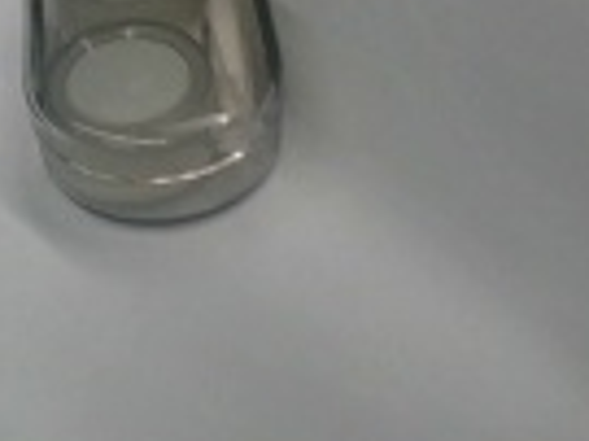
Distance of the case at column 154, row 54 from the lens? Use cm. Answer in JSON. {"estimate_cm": 15.2}
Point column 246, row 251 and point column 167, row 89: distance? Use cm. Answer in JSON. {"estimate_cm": 2.7}
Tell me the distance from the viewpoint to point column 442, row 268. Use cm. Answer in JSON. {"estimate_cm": 14.8}
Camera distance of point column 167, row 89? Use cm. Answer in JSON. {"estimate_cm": 14.7}
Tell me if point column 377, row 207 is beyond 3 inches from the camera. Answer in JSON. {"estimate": true}
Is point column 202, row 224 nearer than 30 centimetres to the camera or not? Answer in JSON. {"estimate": true}
